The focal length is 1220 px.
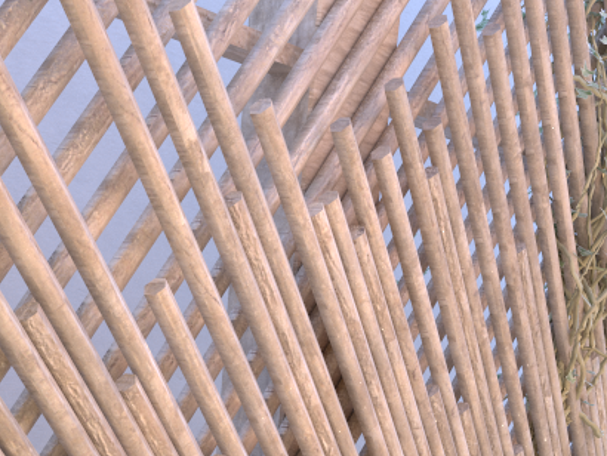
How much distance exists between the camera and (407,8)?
491 centimetres

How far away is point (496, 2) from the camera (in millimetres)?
5333

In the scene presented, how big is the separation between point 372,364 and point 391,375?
8 centimetres

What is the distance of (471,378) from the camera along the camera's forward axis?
2.56 metres

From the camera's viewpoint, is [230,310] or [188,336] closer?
[188,336]

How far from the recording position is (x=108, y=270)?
1658 millimetres

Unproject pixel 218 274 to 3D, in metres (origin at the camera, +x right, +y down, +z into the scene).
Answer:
(-0.12, 0.06, 1.96)

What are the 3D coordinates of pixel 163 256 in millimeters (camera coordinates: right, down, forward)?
(-412, 67, 4005)

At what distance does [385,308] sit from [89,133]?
71 centimetres

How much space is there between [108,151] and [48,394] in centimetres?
232

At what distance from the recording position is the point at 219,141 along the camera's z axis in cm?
188

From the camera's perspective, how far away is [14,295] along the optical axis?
140 inches

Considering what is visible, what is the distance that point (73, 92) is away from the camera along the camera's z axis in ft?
12.3

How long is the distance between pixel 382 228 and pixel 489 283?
364mm

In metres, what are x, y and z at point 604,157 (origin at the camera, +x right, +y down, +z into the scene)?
(0.62, -0.12, 2.97)

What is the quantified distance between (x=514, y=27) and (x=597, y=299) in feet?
2.09

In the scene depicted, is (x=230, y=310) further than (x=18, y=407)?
Yes

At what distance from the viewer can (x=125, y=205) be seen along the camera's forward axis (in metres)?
3.88

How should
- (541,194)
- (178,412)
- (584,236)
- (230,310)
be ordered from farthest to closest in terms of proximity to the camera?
(584,236), (541,194), (230,310), (178,412)

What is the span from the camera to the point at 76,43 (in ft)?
5.57

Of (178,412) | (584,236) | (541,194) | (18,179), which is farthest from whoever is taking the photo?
(18,179)

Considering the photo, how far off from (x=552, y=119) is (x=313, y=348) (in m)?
0.90
